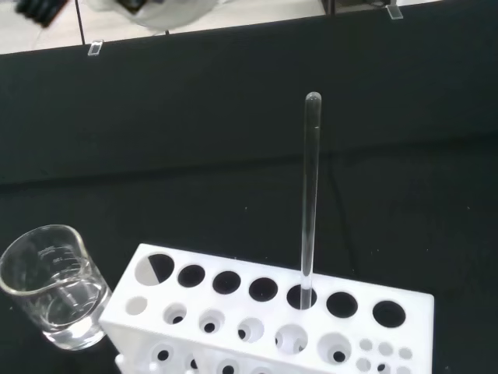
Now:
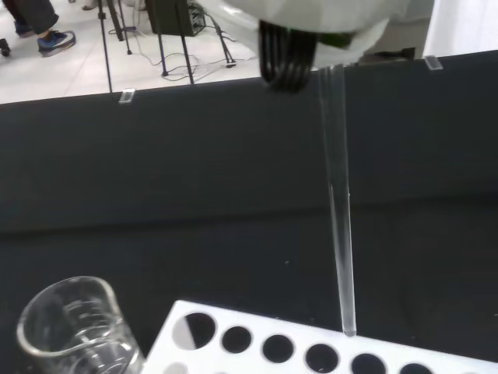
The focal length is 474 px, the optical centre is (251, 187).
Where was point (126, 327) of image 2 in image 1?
[95, 269]
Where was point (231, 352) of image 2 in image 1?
[186, 286]
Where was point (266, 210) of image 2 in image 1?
[229, 161]
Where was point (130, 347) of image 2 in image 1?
[101, 287]
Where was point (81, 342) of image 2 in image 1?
[54, 282]
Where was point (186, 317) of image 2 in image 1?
[148, 258]
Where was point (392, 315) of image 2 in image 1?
[337, 252]
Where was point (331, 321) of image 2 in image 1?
[283, 259]
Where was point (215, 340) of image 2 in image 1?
[172, 277]
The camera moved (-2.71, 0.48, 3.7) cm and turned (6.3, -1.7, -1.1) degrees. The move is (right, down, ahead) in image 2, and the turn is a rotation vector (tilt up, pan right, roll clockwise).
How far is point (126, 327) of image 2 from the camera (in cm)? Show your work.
Same point in image 1: (95, 269)
Lens distortion: small
With the camera's turn undone = (95, 269) rotated by (-6.3, 1.7, 1.1) degrees = (105, 320)
Disparity in x = 105 − 126 = -21 px
Pixels from centre = 105 − 251 = -146 px
Depth = (focal length × move right − pixels from centre × move ahead) ÷ disparity = (474 × (-2.71) − (-146) × 3.7) ÷ (-21) = (-1284.54 − (-540.2)) ÷ (-21) = -744.34 ÷ (-21) = 35.4 cm
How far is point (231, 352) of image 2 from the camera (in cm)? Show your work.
Same point in image 1: (186, 286)
Lens distortion: small
With the camera's turn undone = (186, 286) rotated by (-6.3, 1.7, 1.1) degrees = (196, 340)
Disparity in x = 196 − 231 = -35 px
Pixels from centre = 196 − 251 = -55 px
Depth = (focal length × move right − pixels from centre × move ahead) ÷ disparity = (474 × (-2.71) − (-55) × 3.7) ÷ (-35) = (-1284.54 − (-203.5)) ÷ (-35) = -1081.04 ÷ (-35) = 30.9 cm
